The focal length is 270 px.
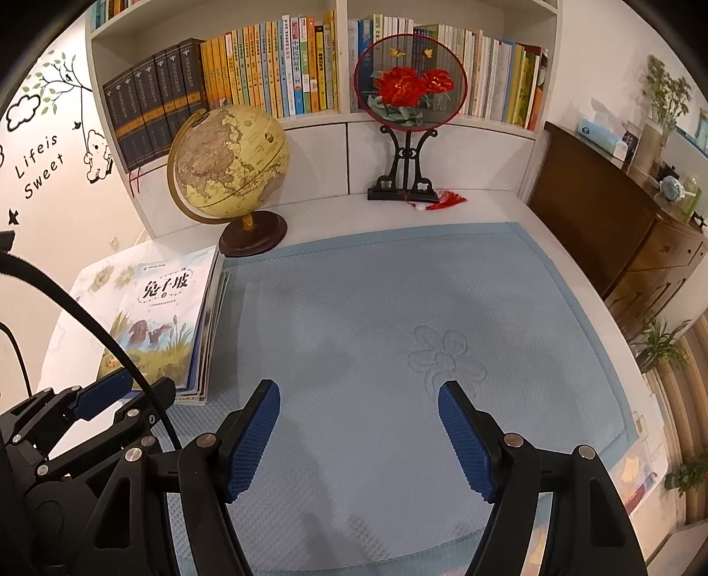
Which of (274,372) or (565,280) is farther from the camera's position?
(565,280)

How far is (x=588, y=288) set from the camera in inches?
15.33

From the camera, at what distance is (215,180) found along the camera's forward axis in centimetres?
28.9

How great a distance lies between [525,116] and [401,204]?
1.399ft

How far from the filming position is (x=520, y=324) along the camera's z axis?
341 mm

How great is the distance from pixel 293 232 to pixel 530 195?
25.47 inches

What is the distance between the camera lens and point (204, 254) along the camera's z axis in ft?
1.130

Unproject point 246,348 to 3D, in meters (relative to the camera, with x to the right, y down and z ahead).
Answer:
(-0.139, 0.044, 0.322)

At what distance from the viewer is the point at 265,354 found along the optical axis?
0.318 meters

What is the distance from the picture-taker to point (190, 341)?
25.8cm

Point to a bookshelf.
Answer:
[266, 80]

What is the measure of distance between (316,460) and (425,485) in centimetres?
11.4

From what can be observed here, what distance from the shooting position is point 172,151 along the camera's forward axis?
261 millimetres

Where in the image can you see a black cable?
[89,328]

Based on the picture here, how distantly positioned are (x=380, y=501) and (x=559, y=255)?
0.544 meters

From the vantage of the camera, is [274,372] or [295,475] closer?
[295,475]

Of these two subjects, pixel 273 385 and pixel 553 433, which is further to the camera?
pixel 553 433

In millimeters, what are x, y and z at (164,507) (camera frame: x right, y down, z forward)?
(-69, 69, 60)

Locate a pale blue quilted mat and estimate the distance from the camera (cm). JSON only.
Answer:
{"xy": [398, 310], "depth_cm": 35.6}

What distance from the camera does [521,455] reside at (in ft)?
0.206
